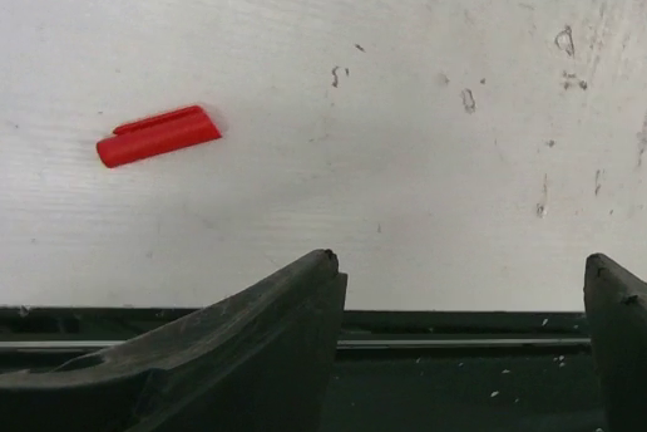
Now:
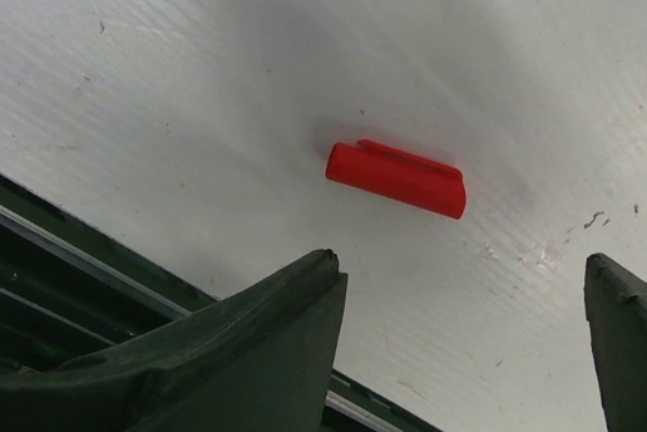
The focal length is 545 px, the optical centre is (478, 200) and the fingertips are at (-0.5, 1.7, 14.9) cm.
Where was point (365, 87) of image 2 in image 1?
[84, 95]
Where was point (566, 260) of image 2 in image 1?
[345, 119]
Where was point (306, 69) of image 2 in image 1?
[37, 109]
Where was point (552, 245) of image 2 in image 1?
[323, 114]
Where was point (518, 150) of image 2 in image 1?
[230, 66]
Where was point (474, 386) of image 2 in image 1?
[381, 256]
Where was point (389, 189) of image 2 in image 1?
[158, 148]
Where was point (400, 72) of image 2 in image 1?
[97, 69]
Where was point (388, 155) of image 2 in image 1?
[139, 127]
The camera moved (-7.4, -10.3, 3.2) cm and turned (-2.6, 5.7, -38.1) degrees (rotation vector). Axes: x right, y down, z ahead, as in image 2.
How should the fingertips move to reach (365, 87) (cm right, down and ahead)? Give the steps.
Match in image 1: (84, 95)
Lens distortion: small
With the camera's turn undone = (84, 95) rotated by (2.6, -5.7, 38.1) degrees = (166, -198)
Shift in y = -198 - 87 = -285 px
Pixels from centre = -198 - 200 = -398 px
Depth = (focal length * move down - pixels from centre * move ahead) / shift = (545 * (-10.3) - (-398) * 3.2) / (-285) = (-5613.5 - (-1273.6)) / (-285) = -4339.9 / (-285) = 15.2 cm
Right of the camera = (x - centre x) * depth / focal length = (365 - 478) * 15.2 / 545 = -3.2 cm
Down from the camera = (y - centre y) * depth / focal length = (87 - 200) * 15.2 / 545 = -3.2 cm
Offset = (right, down, depth) - fingertips = (-3.2, -3.2, 15.2) - (-0.5, 1.7, 14.9) = (-2.7, -4.9, 0.3) cm
Would closing now pinch that exact spot? no
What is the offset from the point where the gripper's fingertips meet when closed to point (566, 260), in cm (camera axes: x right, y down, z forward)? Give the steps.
Match in image 1: (345, 119)
Lens distortion: small
With the camera's turn undone = (345, 119) rotated by (2.6, -5.7, 38.1) degrees = (378, 8)
Shift in y = 8 - 260 = -252 px
Pixels from centre = 8 - 200 = -192 px
Depth = (focal length * move down - pixels from centre * move ahead) / shift = (545 * (-10.3) - (-192) * 3.2) / (-252) = (-5613.5 - (-614.4)) / (-252) = -4999.1 / (-252) = 19.8 cm
Right of the camera = (x - centre x) * depth / focal length = (566 - 478) * 19.8 / 545 = 3.2 cm
Down from the camera = (y - centre y) * depth / focal length = (260 - 200) * 19.8 / 545 = 2.2 cm
Offset = (right, down, depth) - fingertips = (3.2, 2.2, 19.8) - (-0.5, 1.7, 14.9) = (3.7, 0.5, 4.9) cm
Would closing now pinch that exact spot? no
